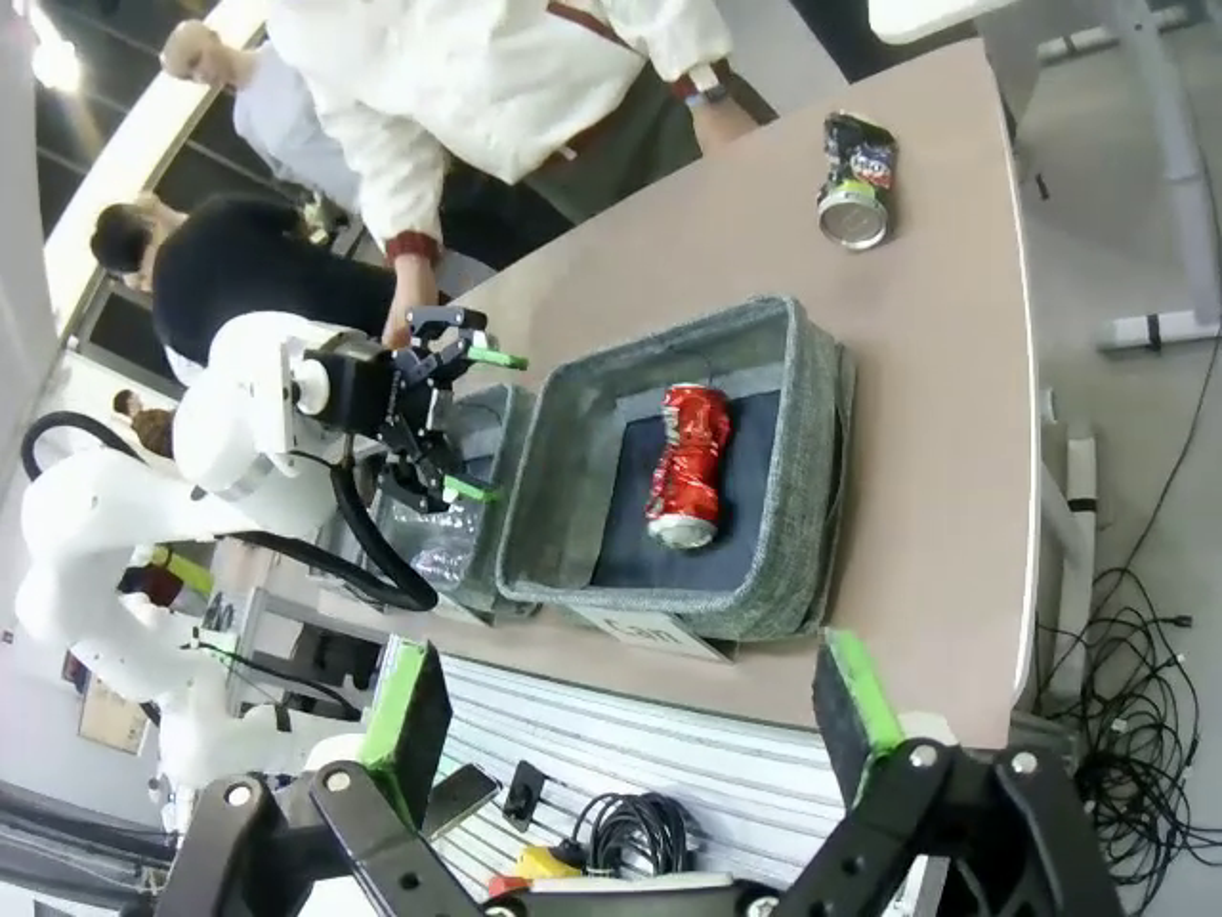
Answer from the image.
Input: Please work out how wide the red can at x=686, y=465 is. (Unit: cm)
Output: Around 4.6 centimeters, I'd say.
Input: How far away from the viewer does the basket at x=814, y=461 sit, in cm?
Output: It's 42.0 centimeters away.
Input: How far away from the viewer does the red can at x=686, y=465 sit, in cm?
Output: It's about 51.5 centimeters away.
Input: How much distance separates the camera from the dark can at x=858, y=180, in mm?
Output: I'd estimate 500 millimeters.
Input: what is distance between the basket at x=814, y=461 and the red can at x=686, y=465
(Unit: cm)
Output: That's roughly 11.9 centimeters.
